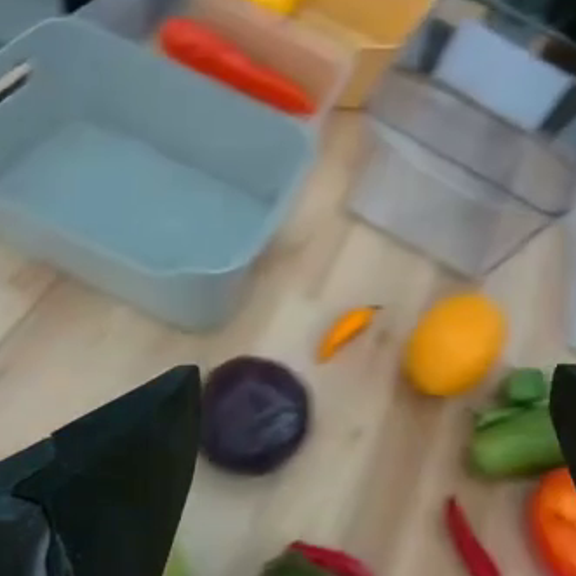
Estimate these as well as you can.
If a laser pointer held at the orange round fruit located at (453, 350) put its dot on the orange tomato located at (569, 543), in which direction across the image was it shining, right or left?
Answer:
right
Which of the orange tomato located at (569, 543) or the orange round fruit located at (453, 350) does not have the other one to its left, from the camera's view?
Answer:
the orange round fruit
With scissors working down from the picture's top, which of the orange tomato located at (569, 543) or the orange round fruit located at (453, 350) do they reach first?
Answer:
the orange round fruit
